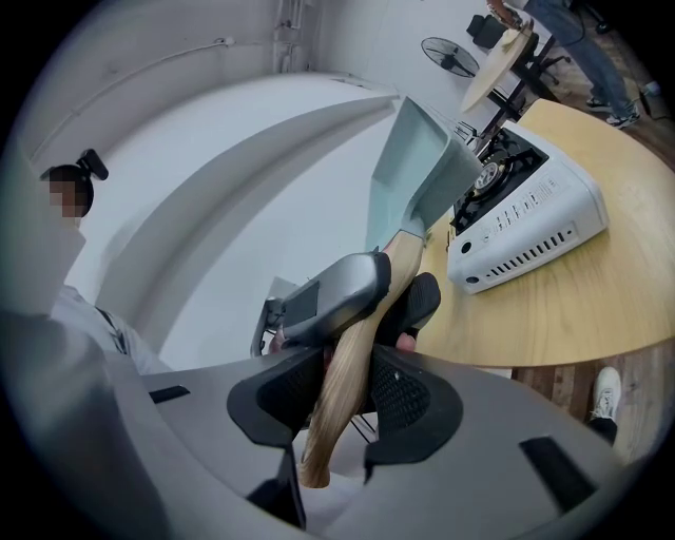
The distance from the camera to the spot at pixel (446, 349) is 25.2 centimetres.
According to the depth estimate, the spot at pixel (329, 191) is 57.3 centimetres from the camera.
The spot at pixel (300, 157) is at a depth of 62.5 centimetres.
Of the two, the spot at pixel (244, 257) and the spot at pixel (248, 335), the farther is the spot at pixel (244, 257).
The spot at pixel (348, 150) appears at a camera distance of 73.5 centimetres.
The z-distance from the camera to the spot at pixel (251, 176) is 51.7 centimetres.
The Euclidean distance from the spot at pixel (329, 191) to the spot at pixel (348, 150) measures 37.9 centimetres.
